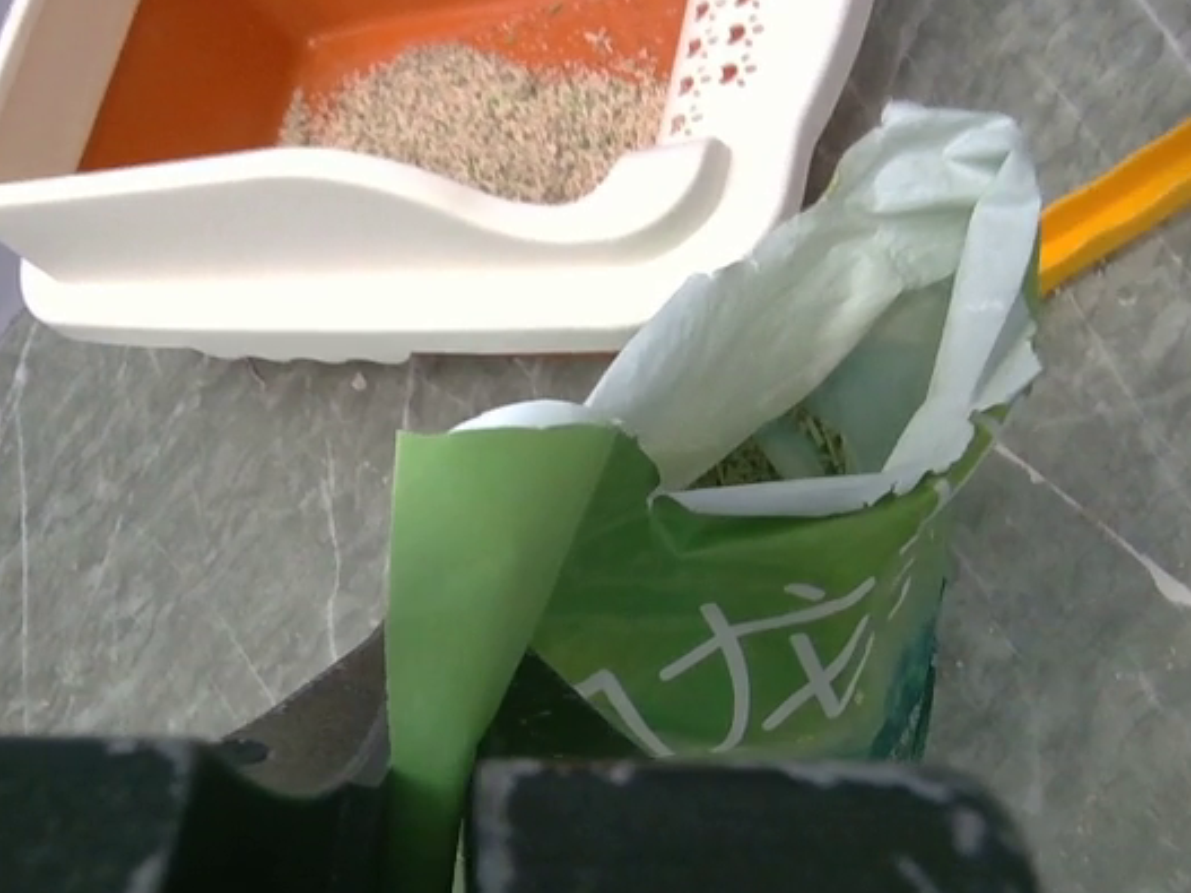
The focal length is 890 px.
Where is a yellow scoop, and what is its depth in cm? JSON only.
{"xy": [1169, 172], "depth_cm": 31.2}
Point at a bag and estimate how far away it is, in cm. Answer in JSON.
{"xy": [758, 618], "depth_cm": 15.0}
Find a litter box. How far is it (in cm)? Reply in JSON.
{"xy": [134, 270], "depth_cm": 38.6}
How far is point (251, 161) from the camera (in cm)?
30.2
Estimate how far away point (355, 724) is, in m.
0.085
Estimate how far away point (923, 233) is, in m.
0.170
